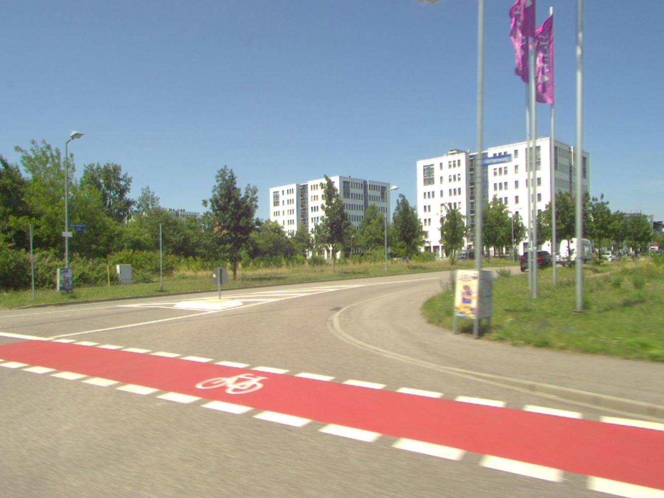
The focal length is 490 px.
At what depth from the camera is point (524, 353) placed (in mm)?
8114

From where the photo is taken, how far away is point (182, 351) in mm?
8103

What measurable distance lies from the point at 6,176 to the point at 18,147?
1964 millimetres

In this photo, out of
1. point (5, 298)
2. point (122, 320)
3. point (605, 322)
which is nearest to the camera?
point (605, 322)

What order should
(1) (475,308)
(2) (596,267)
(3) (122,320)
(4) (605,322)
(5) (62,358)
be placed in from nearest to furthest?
1. (5) (62,358)
2. (1) (475,308)
3. (4) (605,322)
4. (3) (122,320)
5. (2) (596,267)

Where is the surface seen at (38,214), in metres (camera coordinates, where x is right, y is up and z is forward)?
(-18.18, 2.07, 29.36)

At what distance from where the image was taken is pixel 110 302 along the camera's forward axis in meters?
19.3

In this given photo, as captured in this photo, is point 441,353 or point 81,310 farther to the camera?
point 81,310

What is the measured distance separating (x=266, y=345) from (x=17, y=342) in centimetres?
480

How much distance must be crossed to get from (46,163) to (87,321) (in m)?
22.8

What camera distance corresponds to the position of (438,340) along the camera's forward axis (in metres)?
9.52

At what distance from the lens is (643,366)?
693 cm

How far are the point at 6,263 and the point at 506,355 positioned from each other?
24.5 metres

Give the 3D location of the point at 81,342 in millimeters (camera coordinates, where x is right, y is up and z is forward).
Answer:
(-4667, -1677, 8847)

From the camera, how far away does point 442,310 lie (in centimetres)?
1237

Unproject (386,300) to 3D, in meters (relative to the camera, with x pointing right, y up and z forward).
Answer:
(1.82, -1.69, 17.12)

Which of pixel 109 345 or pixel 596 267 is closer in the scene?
pixel 109 345

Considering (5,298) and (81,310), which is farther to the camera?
(5,298)

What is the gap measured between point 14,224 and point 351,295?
2116cm

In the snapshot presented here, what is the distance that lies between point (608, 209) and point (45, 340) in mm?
46845

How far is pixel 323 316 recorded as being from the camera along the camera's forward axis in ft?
44.1

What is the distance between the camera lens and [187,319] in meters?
12.6

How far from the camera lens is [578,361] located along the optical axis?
24.4 ft
